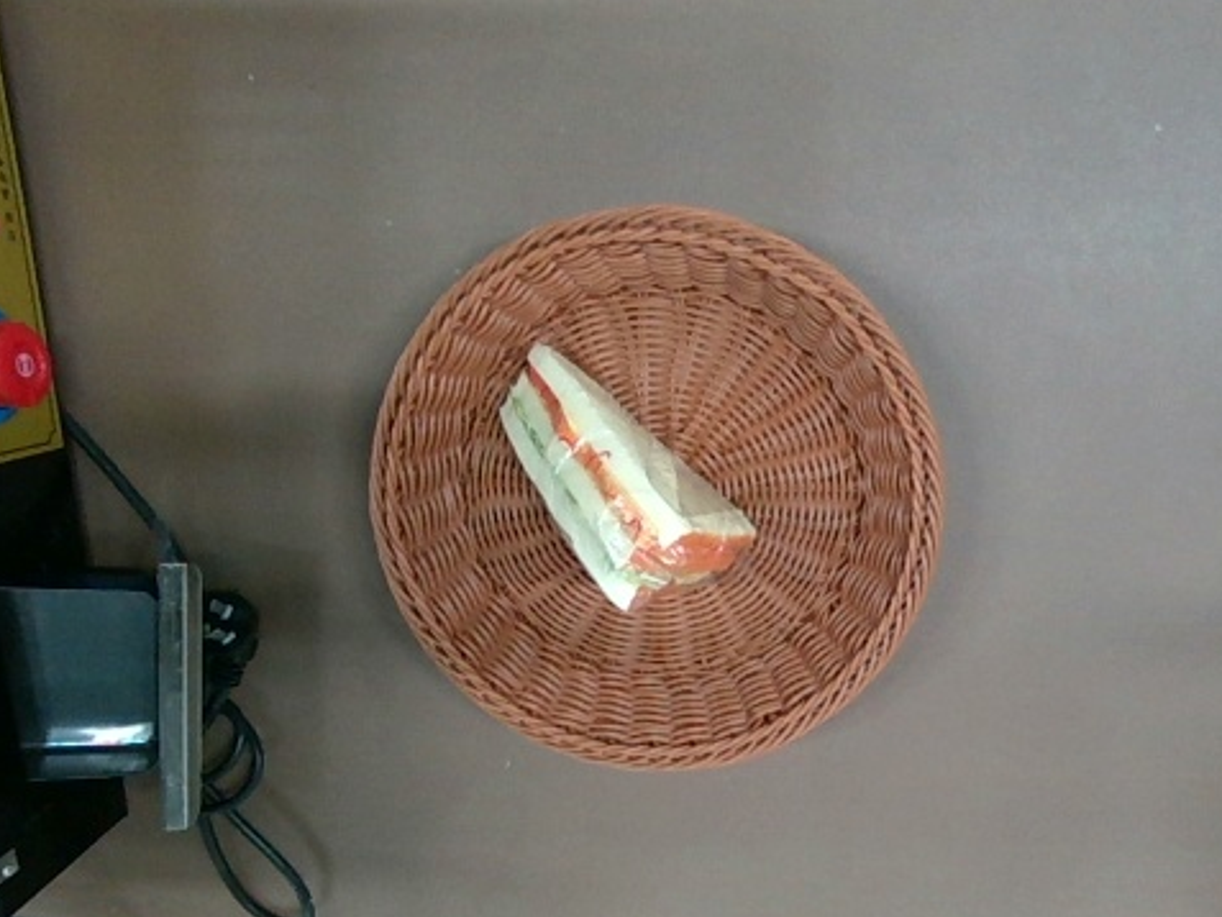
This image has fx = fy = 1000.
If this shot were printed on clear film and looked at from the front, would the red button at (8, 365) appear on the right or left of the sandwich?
left
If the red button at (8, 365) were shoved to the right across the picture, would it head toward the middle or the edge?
the middle
